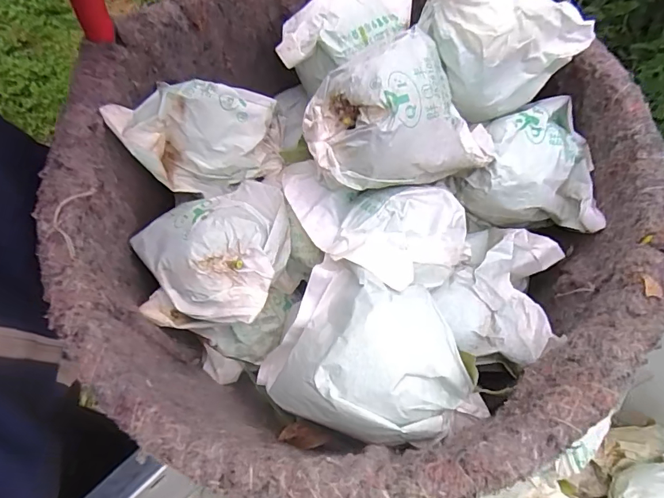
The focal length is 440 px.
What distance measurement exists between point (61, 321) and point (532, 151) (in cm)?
30.9

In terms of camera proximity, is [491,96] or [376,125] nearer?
[376,125]

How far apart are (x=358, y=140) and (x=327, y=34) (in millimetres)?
102

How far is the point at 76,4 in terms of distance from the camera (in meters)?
0.272

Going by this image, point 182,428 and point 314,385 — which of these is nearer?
point 182,428

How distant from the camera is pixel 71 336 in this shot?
221mm

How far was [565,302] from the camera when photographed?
30.7cm

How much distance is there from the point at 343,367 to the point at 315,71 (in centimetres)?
23.6

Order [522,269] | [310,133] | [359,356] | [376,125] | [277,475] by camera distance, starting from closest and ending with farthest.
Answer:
[277,475]
[359,356]
[376,125]
[310,133]
[522,269]

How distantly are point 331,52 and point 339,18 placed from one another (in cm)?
2.6

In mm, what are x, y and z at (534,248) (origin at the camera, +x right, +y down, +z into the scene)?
(148, -1, 322)

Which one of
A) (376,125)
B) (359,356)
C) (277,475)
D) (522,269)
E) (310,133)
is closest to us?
(277,475)

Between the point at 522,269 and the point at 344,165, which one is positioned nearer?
the point at 344,165

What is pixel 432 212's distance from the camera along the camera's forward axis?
294mm

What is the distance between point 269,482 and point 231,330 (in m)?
0.151

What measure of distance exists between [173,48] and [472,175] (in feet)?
0.801

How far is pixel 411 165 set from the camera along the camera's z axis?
0.281 metres

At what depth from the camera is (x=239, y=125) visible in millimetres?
328

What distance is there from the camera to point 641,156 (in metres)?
0.275

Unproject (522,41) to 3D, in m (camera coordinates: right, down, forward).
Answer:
(0.124, -0.135, 0.286)

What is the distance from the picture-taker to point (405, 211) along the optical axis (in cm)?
28.9

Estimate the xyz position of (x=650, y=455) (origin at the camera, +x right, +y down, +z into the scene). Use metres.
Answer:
(0.419, 0.272, 0.579)

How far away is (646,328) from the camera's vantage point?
0.218 meters
